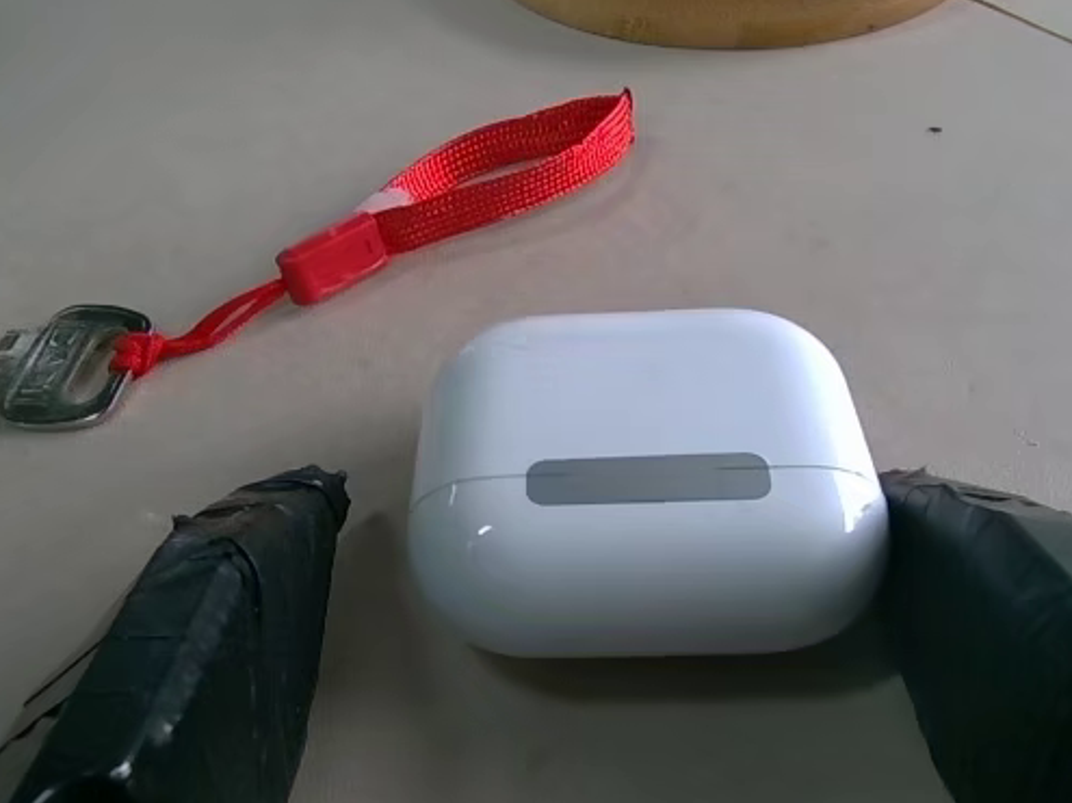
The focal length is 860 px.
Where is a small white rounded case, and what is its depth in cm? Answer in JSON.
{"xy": [646, 475], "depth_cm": 8.6}
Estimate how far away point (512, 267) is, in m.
0.144
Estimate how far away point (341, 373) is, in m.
0.130
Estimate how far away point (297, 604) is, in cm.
8.4
